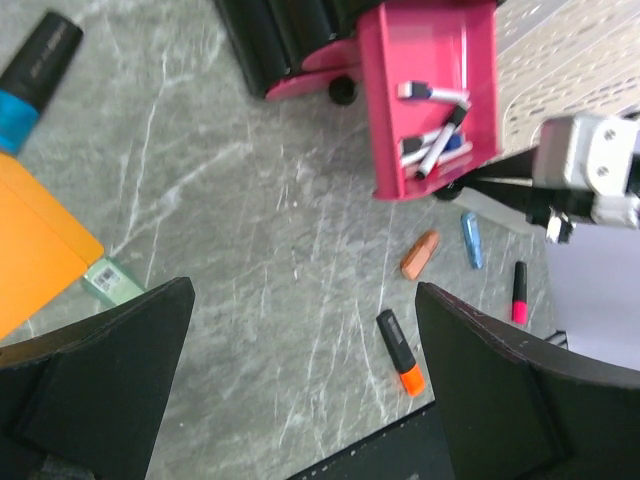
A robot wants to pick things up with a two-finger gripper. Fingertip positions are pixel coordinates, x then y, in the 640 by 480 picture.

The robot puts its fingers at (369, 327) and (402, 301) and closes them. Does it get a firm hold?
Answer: No

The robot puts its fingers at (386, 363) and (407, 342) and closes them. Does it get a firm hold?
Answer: Yes

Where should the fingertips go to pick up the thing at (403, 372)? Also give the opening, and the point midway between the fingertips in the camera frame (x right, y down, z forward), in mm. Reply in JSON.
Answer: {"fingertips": [[381, 370], [412, 339]], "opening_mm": 63, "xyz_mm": [93, 131, 458]}

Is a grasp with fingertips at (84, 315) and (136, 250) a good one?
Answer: Yes

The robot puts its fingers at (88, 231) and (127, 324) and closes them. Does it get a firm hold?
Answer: Yes

